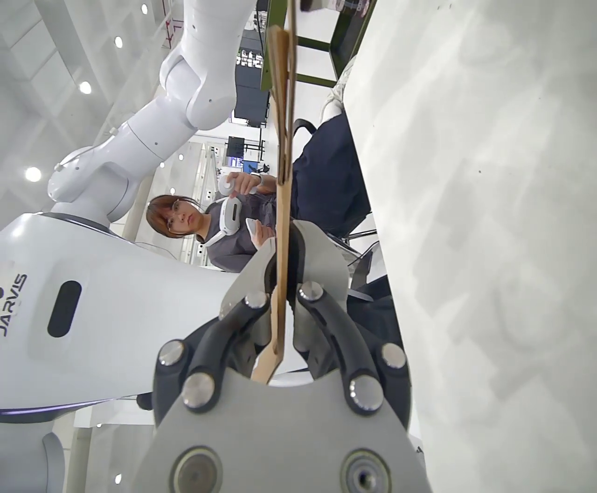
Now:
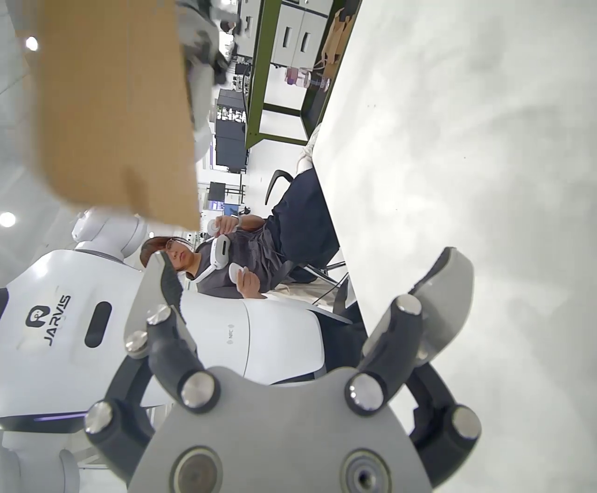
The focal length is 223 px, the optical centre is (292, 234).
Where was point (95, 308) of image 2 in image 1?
[59, 290]
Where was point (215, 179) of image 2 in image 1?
[234, 133]
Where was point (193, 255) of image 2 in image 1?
[202, 217]
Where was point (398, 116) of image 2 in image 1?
[495, 14]
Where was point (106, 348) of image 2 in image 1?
[76, 337]
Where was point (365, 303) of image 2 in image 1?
[404, 299]
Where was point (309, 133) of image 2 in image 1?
[340, 71]
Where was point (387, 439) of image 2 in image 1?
on the gripper
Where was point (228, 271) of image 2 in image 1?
[240, 236]
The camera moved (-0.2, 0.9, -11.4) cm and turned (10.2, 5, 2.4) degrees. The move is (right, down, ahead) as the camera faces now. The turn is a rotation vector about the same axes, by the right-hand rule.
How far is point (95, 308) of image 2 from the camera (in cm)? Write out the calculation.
Same point in image 1: (59, 290)
Lens distortion: too large to triangulate
Depth ≈ 32.9 cm
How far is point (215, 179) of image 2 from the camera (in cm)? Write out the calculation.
Same point in image 1: (234, 133)
Lens distortion: small
With the camera's turn undone = (234, 133) rotated by (-10.2, -5, -2.4) degrees = (214, 178)
Shift in x = 214 - 215 = -1 px, too small to triangulate
Depth ≈ 544.3 cm
